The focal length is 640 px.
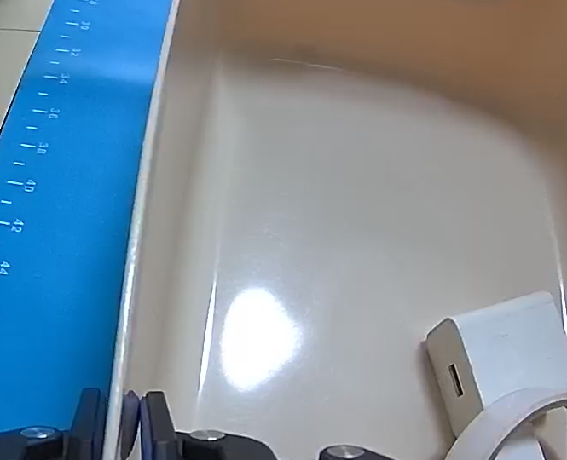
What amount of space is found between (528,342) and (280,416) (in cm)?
9.8

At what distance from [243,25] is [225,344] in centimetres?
14.7

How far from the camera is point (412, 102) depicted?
308 mm

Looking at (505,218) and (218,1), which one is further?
(505,218)

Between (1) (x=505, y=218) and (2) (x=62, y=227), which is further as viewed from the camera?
(1) (x=505, y=218)

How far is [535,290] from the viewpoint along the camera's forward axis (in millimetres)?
274

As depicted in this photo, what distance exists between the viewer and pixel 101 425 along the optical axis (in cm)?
10.5

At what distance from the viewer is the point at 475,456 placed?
0.639 feet

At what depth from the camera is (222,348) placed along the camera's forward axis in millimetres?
232

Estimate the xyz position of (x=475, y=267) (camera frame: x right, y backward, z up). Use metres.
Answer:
(0.085, -0.273, -0.015)

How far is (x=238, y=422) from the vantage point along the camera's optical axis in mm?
220

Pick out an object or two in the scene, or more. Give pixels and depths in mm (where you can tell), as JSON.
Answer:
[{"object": "tape roll", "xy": [543, 455]}, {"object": "bin", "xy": [296, 123], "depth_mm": 289}, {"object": "white charger", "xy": [505, 353], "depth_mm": 226}]

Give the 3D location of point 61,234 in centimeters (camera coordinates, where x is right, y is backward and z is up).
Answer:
(-8.8, -24.4, -0.2)

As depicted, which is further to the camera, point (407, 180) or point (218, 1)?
point (407, 180)

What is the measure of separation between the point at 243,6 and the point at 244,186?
8.3 centimetres

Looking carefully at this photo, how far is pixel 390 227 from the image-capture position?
0.895 feet

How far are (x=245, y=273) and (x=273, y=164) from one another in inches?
2.12

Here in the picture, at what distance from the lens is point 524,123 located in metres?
0.316
